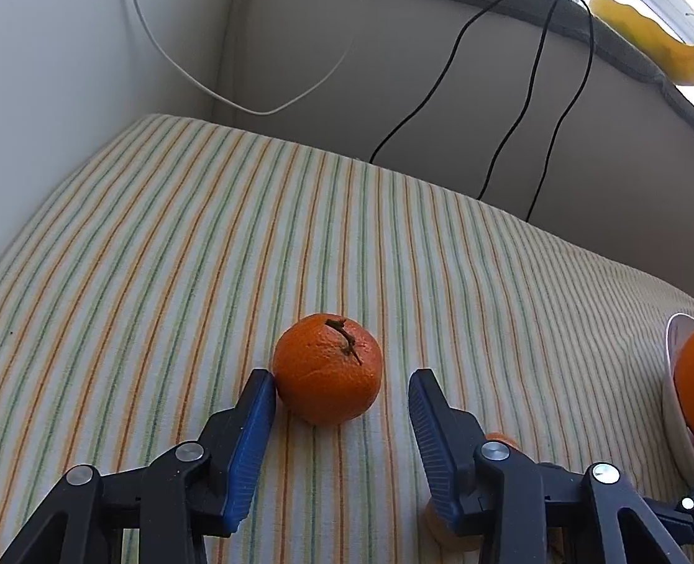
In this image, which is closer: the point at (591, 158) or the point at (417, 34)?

The point at (417, 34) is nearer the lens.

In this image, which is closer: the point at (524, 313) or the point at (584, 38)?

The point at (524, 313) is nearer the lens.

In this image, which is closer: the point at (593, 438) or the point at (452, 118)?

The point at (593, 438) is nearer the lens.

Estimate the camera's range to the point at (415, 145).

The depth is 38.8 cm.

